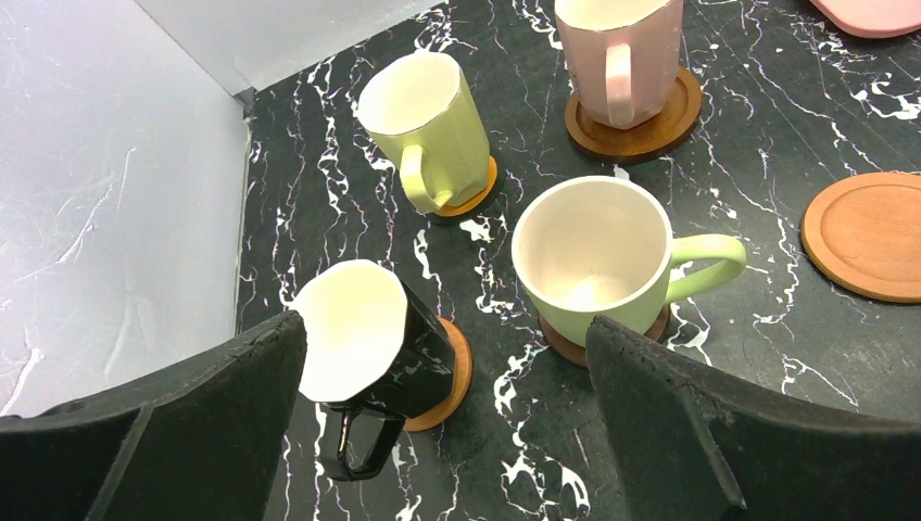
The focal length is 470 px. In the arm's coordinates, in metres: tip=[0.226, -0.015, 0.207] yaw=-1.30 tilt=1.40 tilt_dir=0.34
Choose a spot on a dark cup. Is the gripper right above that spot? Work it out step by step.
Dark cup: at (414, 384)
Going straight down, the gripper lands at: (550, 427)
Gap right in the picture ≈ -0.068 m
Gap up in the picture ≈ 0.018 m
Picture right, in the arm's axes = (cos(yaw), sin(yaw)) = (cos(-1.30), sin(-1.30)) = (0.267, -0.964)
Picture up, in the arm's axes = (-sin(yaw), cos(yaw)) = (0.964, 0.267)
Move = gap right * picture right + gap up * picture up = -0.068 * (0.267, -0.964) + 0.018 * (0.964, 0.267) = (-0.001, 0.070) m
Goal = tip + move = (0.226, -0.015) + (-0.001, 0.070) = (0.225, 0.055) m
Length of the move = sqrt((-0.001)^2 + 0.070^2) = 0.070 m
Lined up (within 0.02 m)? 0.070 >= 0.02, so no
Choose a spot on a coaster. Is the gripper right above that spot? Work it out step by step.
Coaster: at (861, 219)
Going straight down, the gripper lands at: (550, 427)
Gap right in the picture ≈ 0.212 m
Gap up in the picture ≈ 0.111 m
Picture right, in the arm's axes = (cos(yaw), sin(yaw)) = (cos(-1.30), sin(-1.30)) = (0.267, -0.964)
Picture up, in the arm's axes = (-sin(yaw), cos(yaw)) = (0.964, 0.267)
Move = gap right * picture right + gap up * picture up = 0.212 * (0.267, -0.964) + 0.111 * (0.964, 0.267) = (0.164, -0.175) m
Goal = tip + move = (0.226, -0.015) + (0.164, -0.175) = (0.390, -0.190) m
Length of the move = sqrt(0.164^2 + (-0.175)^2) = 0.240 m
Lined up (within 0.02 m)? 0.240 >= 0.02, so no
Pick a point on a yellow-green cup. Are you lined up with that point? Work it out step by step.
Yellow-green cup: at (420, 122)
Going straight down, the gripper lands at: (550, 427)
Gap right in the picture ≈ -0.057 m
Gap up in the picture ≈ 0.201 m
Picture right, in the arm's axes = (cos(yaw), sin(yaw)) = (cos(-1.30), sin(-1.30)) = (0.267, -0.964)
Picture up, in the arm's axes = (-sin(yaw), cos(yaw)) = (0.964, 0.267)
Move = gap right * picture right + gap up * picture up = -0.057 * (0.267, -0.964) + 0.201 * (0.964, 0.267) = (0.179, 0.109) m
Goal = tip + move = (0.226, -0.015) + (0.179, 0.109) = (0.405, 0.094) m
Length of the move = sqrt(0.179^2 + 0.109^2) = 0.210 m
Lined up (within 0.02 m)? 0.210 >= 0.02, so no
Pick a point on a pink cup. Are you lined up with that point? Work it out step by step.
Pink cup: at (618, 33)
Going straight down, the gripper lands at: (550, 427)
Gap right in the picture ≈ 0.084 m
Gap up in the picture ≈ 0.214 m
Picture right, in the arm's axes = (cos(yaw), sin(yaw)) = (cos(-1.30), sin(-1.30)) = (0.267, -0.964)
Picture up, in the arm's axes = (-sin(yaw), cos(yaw)) = (0.964, 0.267)
Move = gap right * picture right + gap up * picture up = 0.084 * (0.267, -0.964) + 0.214 * (0.964, 0.267) = (0.229, -0.024) m
Goal = tip + move = (0.226, -0.015) + (0.229, -0.024) = (0.455, -0.039) m
Length of the move = sqrt(0.229^2 + (-0.024)^2) = 0.230 m
Lined up (within 0.02 m)? 0.230 >= 0.02, so no
